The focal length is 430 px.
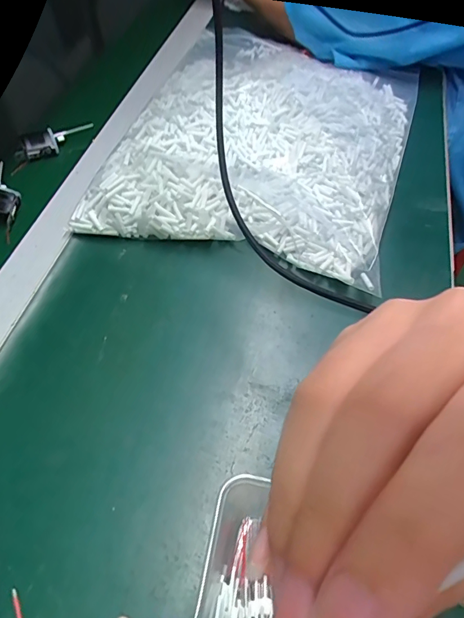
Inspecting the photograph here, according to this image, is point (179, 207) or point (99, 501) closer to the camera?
point (99, 501)

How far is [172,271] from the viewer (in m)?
0.435

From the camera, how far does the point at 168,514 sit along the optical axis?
0.305m

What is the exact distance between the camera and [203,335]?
0.389 m

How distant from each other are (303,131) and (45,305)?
1.088ft

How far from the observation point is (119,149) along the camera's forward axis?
1.542 feet

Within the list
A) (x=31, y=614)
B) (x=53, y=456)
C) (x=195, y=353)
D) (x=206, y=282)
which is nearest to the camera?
(x=31, y=614)

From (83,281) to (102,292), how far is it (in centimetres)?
2.5

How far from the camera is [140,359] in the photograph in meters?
0.376

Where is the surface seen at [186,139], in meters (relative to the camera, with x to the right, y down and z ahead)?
(-0.050, -0.189, 0.474)

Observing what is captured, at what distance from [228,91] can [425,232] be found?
0.283 meters

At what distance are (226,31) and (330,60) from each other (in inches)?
7.19

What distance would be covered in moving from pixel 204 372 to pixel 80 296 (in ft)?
0.480

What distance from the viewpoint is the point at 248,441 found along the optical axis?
0.334 metres

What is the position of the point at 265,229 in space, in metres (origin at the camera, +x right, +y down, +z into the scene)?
(0.034, -0.081, 0.435)

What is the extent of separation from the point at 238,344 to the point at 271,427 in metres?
0.081

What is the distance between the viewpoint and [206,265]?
0.438 m

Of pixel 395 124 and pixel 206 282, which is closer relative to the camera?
pixel 206 282

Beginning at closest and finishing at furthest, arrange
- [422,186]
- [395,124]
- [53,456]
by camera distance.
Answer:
[53,456] → [422,186] → [395,124]

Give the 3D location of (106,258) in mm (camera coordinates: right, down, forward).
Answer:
(-130, -53, 440)

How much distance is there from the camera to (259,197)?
447 millimetres

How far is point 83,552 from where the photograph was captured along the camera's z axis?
29.2 cm
